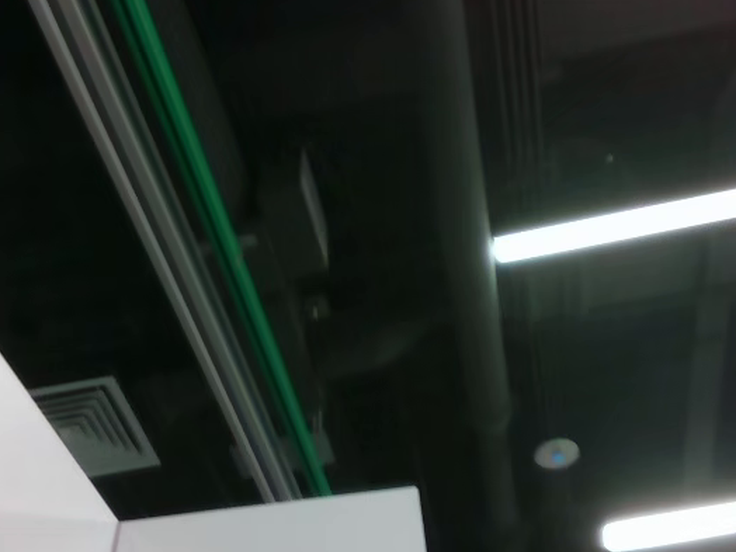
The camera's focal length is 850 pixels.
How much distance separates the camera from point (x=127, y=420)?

About 326.9 centimeters.

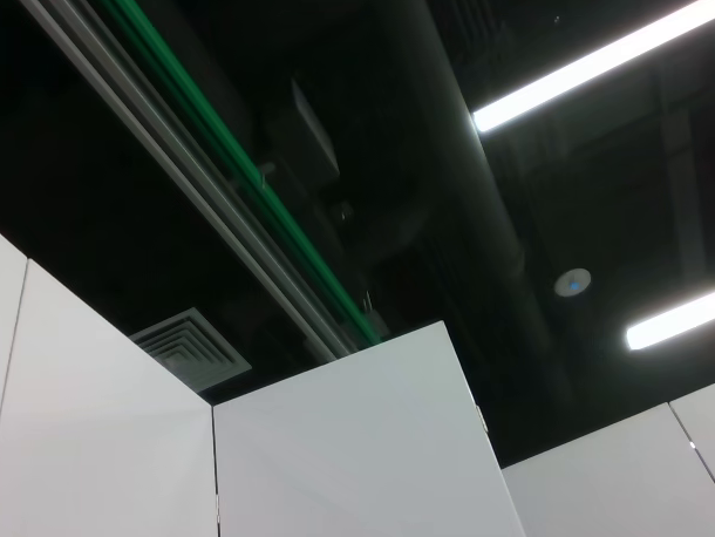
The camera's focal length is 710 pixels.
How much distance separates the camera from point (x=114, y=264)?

About 289.2 centimeters.

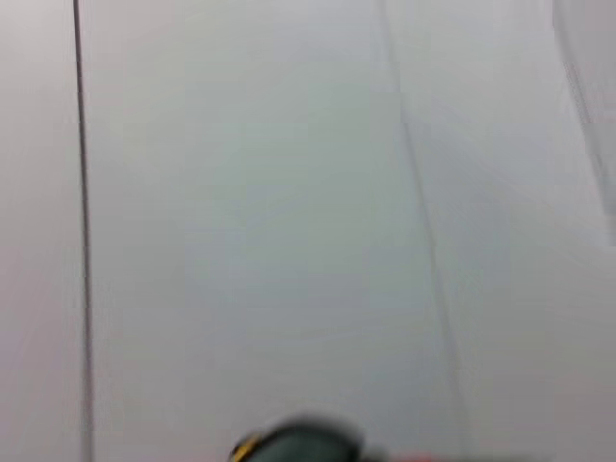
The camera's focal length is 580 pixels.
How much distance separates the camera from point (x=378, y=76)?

About 74.2 centimeters.

